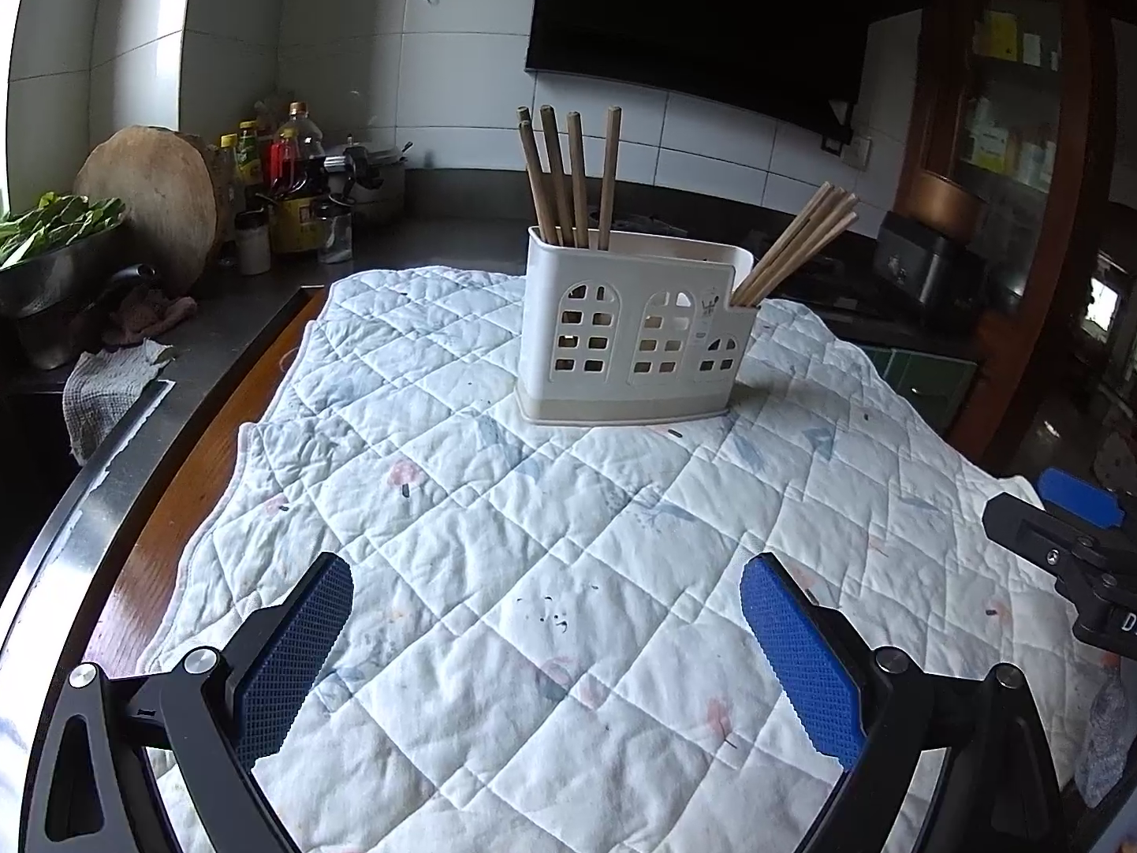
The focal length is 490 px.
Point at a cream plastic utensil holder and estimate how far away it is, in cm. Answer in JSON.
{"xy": [635, 332], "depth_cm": 35.2}
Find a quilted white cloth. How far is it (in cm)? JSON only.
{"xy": [548, 681], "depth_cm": 21.1}
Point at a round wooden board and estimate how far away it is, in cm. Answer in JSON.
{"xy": [171, 183], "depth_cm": 47.9}
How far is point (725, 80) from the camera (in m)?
0.912
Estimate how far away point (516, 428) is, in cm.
38.0
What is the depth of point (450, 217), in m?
1.076
